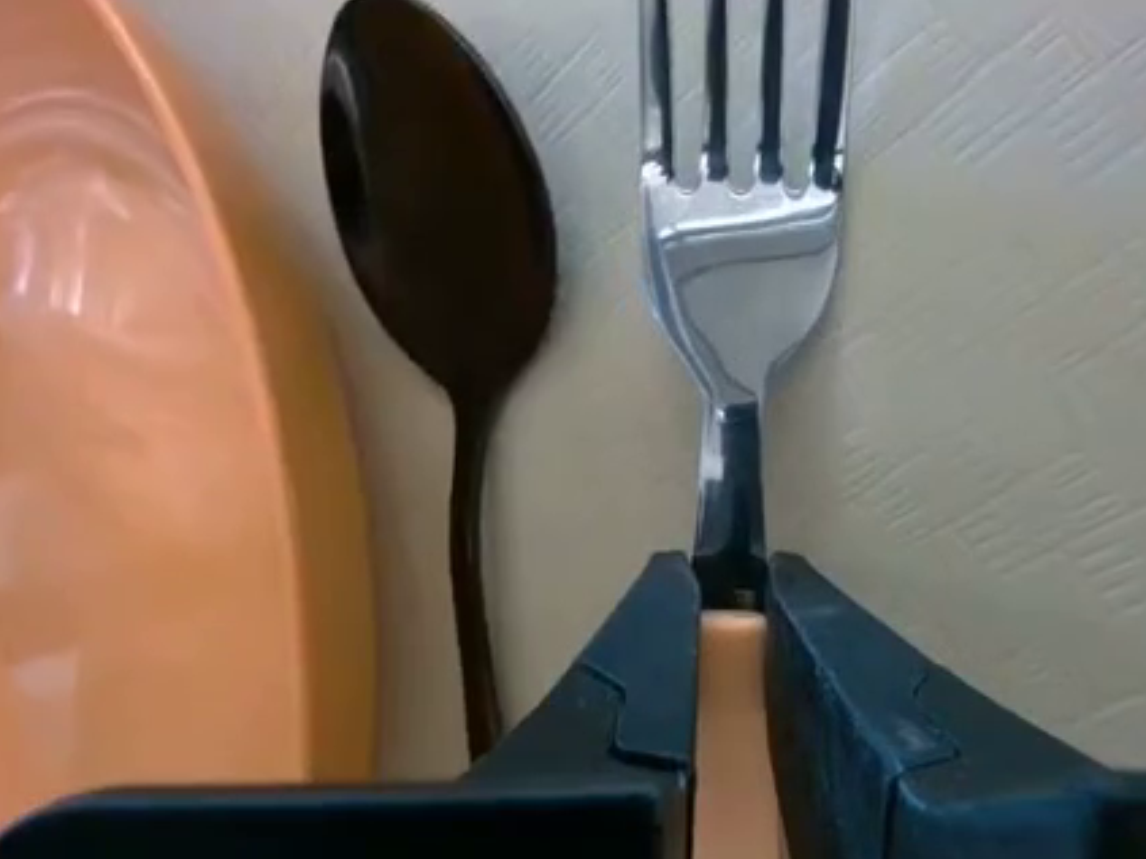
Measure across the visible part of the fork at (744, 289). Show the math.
True size ≈ 2.1 cm
Endpoints: (648, 289), (830, 289)
Size in pixels = 830 − 648 = 182 px
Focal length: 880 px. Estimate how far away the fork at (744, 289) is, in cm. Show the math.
Depth = focal length × true size ÷ size in pixels = 880 × 2.1 ÷ 182 = 10.2 cm
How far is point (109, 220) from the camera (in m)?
0.159
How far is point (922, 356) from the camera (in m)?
0.097
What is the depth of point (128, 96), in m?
0.149
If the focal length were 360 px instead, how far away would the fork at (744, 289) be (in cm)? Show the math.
Depth = focal length × true size ÷ size in pixels = 360 × 2.1 ÷ 182 = 4.2 cm
